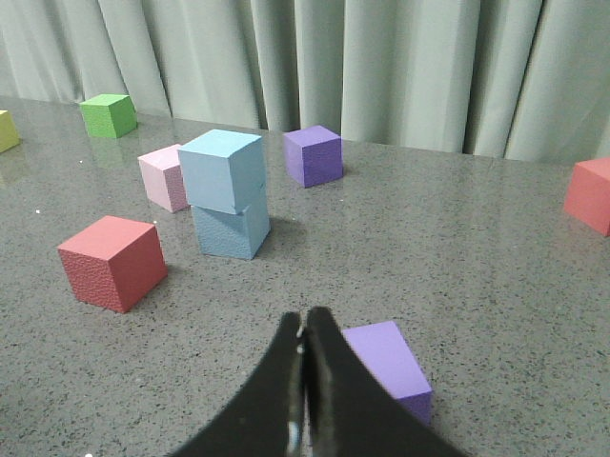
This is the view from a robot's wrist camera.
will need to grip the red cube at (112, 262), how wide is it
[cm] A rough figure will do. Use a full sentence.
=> The red cube at (112, 262) is approximately 9cm in width.
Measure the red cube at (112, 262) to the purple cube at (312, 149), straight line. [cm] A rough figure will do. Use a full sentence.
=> In the real scene, the red cube at (112, 262) and the purple cube at (312, 149) are separated by 30cm, point to point.
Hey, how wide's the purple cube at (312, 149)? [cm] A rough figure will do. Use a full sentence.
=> Width-wise, the purple cube at (312, 149) comes in at 8cm.
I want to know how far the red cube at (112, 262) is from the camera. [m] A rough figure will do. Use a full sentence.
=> Looking through the camera, the red cube at (112, 262) is about 0.41m away.
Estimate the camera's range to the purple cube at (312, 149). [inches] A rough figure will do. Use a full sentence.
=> From the lens, the purple cube at (312, 149) is about 24in away.
